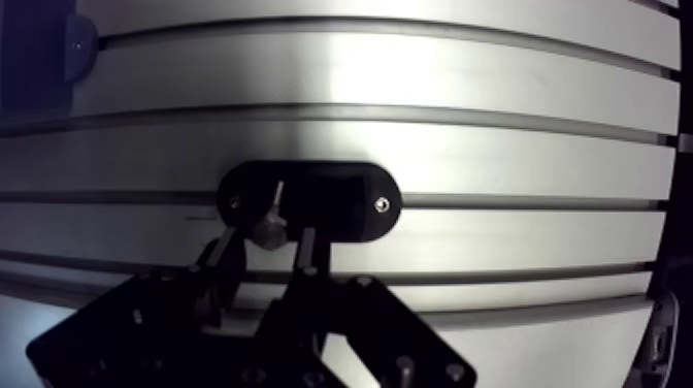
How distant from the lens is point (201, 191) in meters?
0.226

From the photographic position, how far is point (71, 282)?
0.799 feet

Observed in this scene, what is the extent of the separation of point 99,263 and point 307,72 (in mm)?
195

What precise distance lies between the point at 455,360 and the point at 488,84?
0.169 meters

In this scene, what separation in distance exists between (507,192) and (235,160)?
16.3 cm

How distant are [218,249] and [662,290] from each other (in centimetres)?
33.2

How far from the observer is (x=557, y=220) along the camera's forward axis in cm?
23.1

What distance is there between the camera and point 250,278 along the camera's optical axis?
0.243 meters

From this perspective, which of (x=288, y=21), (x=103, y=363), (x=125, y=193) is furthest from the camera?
(x=125, y=193)

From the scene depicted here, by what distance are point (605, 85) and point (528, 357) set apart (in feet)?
0.637

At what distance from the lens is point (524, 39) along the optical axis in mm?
208

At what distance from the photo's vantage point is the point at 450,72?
208 mm

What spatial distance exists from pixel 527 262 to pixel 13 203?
1.238 ft

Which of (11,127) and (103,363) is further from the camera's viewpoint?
(11,127)

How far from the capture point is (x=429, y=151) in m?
0.220

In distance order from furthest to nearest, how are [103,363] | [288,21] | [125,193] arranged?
[125,193] > [288,21] > [103,363]

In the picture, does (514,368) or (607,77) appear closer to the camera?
(607,77)

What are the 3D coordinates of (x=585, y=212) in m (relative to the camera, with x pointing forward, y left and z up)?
(0.230, -0.163, -0.005)

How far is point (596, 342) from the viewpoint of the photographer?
242 mm

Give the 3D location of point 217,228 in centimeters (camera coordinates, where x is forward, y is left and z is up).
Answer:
(23.1, 7.6, -1.4)

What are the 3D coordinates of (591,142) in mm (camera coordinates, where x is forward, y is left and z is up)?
(218, -162, 40)

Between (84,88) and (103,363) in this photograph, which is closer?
(103,363)

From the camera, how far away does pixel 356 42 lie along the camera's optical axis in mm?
204
